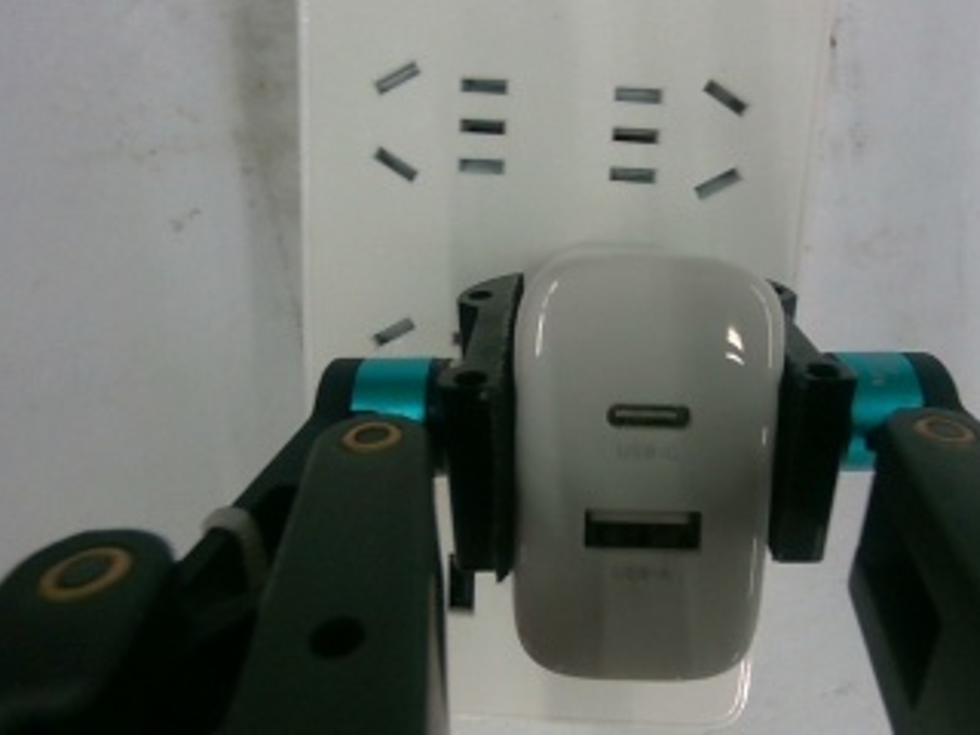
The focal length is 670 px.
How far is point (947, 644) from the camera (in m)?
0.059
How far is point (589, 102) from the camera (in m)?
0.107
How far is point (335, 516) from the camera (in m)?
0.064
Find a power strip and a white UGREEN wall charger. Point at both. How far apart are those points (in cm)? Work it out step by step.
Power strip: pixel (525, 130), depth ≈ 10.8 cm
White UGREEN wall charger: pixel (650, 326), depth ≈ 8.7 cm
Gap in the image plane ≈ 3.8 cm
Depth gap = 10.8 − 8.7 = 2.1 cm
Straight-line distance = √(gap in the image plane² + depth gap²) = √(3.8² + 2.1²) = 4.3 cm
